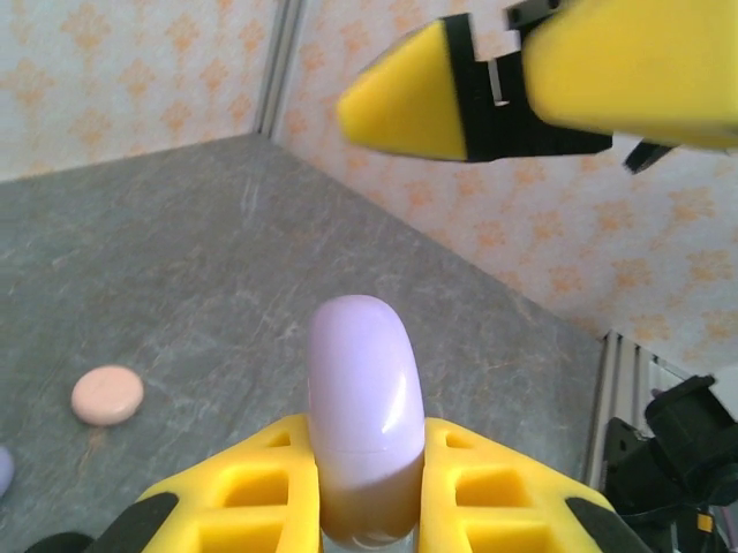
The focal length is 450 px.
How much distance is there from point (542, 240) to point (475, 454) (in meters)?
0.711

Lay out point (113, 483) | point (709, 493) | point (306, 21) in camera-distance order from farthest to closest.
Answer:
point (306, 21)
point (709, 493)
point (113, 483)

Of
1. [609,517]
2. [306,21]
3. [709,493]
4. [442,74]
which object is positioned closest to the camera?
[609,517]

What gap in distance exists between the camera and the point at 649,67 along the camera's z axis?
79 mm

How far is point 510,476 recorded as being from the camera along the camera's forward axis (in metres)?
0.068

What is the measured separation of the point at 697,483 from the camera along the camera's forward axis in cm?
38.1

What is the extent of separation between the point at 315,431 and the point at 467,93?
167 millimetres

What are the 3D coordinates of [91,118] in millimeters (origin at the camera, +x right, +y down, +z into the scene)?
(-361, -212, 598)

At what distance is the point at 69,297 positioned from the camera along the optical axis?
0.427 m

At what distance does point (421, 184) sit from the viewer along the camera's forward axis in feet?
2.593

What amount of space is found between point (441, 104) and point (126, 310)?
0.377 meters

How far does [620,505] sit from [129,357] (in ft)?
1.599

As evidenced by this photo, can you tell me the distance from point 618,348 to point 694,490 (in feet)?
1.076

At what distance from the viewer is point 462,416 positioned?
0.478 m

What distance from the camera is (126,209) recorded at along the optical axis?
0.557m

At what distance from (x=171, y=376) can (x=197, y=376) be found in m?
0.022

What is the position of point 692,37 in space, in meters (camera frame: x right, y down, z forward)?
(0.056, -0.041, 0.076)

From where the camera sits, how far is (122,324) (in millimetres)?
425

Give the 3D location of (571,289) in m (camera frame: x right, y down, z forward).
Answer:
(0.337, 0.020, 0.733)

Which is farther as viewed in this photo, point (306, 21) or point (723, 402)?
point (306, 21)

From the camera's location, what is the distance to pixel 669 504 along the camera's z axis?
1.380 feet

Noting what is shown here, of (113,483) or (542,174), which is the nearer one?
(113,483)

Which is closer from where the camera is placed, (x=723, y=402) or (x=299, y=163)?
(x=723, y=402)
